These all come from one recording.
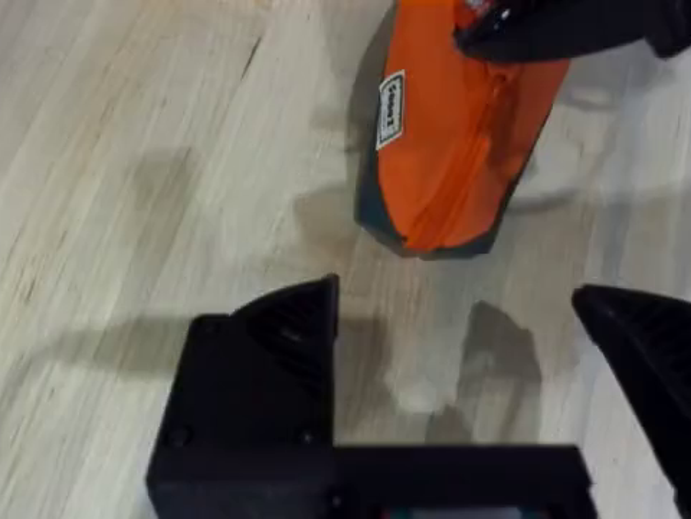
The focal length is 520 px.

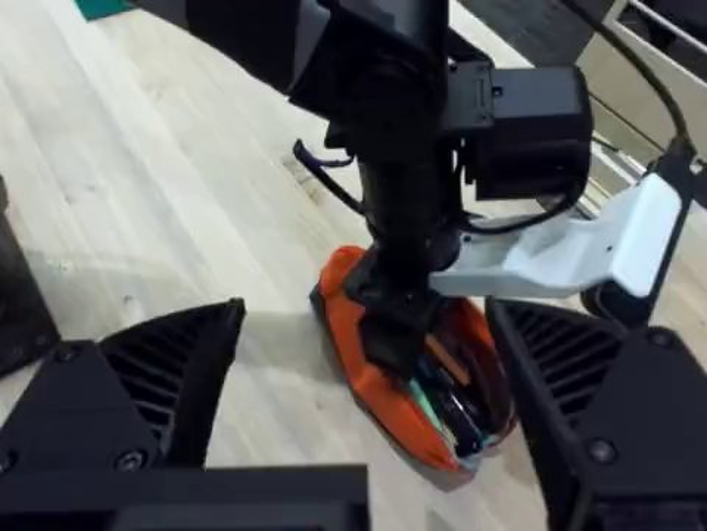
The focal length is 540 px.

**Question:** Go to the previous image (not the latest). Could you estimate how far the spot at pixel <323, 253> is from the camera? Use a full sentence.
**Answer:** Relative to the camera, the spot at pixel <323, 253> sits at a depth of 28.7 cm.

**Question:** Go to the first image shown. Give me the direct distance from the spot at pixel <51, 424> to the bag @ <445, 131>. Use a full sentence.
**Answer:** The vector from the spot at pixel <51, 424> to the bag @ <445, 131> has a length of 22.7 cm.

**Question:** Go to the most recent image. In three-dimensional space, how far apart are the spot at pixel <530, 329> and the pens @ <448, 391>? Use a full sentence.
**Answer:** A straight line from the spot at pixel <530, 329> to the pens @ <448, 391> would be 34.0 cm long.

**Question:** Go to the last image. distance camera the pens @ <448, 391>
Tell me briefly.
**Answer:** Measured from the camera, the pens @ <448, 391> are 47.9 cm away.

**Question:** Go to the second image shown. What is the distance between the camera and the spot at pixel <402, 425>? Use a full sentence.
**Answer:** The spot at pixel <402, 425> has a depth from the camera of 45.2 cm.

